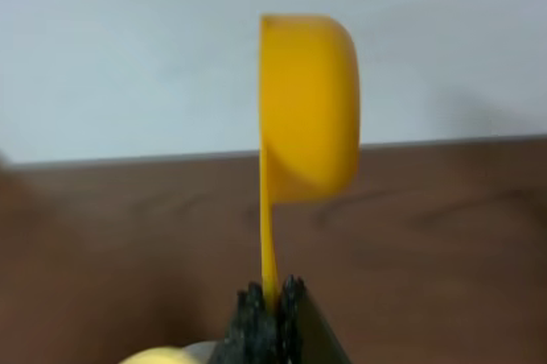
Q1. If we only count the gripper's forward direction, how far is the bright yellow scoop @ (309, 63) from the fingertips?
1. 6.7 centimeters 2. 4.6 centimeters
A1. 2

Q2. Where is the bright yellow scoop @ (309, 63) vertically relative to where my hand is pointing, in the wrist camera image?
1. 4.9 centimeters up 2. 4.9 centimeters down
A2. 1

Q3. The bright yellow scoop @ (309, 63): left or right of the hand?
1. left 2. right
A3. 2

